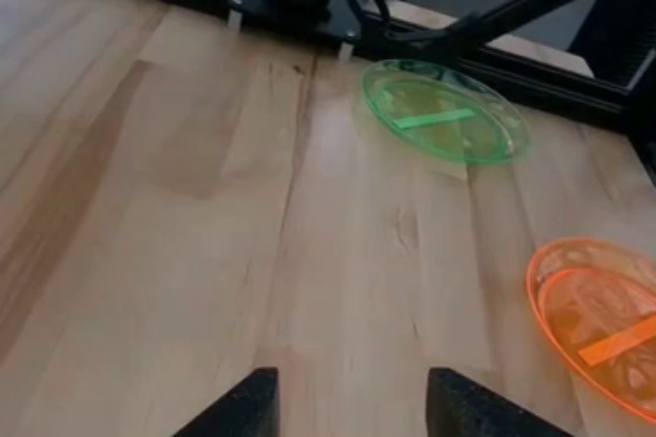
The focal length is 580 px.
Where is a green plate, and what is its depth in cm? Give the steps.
Pixel: (432, 103)
Opposite edges: (366, 73), (523, 152)
Size in pixels = √((523 - 366)² + (152 - 73)²) = 176 px
Physical size ≈ 16.0 cm
Distance = focal length × physical size / size in pixels = 580 × 16.0 / 176 = 52.7 cm
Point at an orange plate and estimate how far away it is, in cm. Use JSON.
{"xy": [647, 344], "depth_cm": 37.8}
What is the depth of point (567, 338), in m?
0.362
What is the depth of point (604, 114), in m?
0.588
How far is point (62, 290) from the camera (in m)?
0.295
